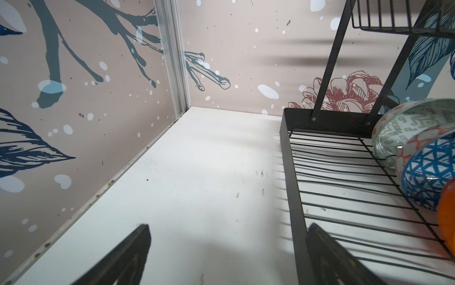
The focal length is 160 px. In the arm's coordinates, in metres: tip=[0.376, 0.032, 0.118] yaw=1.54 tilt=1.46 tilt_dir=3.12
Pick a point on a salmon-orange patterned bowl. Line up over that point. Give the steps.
Salmon-orange patterned bowl: pixel (403, 128)
Going straight down, the gripper lands: below the image
Error right in the image ≈ 0.268 m
Error up in the image ≈ 0.156 m
Image right, in the arm's axes = (cos(yaw), sin(yaw)) = (cos(1.54), sin(1.54)) = (0.031, 1.000)
Image up, in the arm's axes = (-sin(yaw), cos(yaw)) = (-1.000, 0.031)
Move = error right * image right + error up * image up = 0.268 * (0.031, 1.000) + 0.156 * (-1.000, 0.031) = (-0.148, 0.273) m
New position = tip + move = (0.376, 0.032) + (-0.148, 0.273) = (0.228, 0.305) m
Length of the move = sqrt((-0.148)^2 + 0.273^2) = 0.311 m
Lined up before moving (within 0.02 m)? 0.311 >= 0.02, so no
